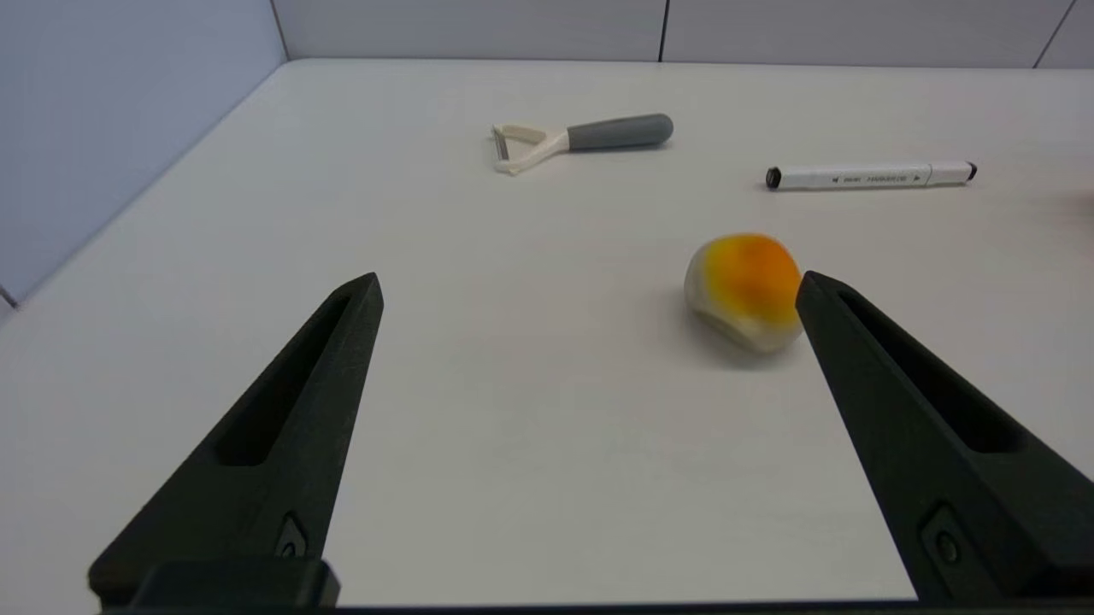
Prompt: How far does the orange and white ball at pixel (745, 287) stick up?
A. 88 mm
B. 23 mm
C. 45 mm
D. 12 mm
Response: C

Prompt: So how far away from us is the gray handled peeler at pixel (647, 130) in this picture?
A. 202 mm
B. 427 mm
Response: B

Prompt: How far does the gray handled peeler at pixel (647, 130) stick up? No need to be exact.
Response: 23 mm

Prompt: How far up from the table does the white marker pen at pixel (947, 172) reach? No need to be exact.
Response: 16 mm

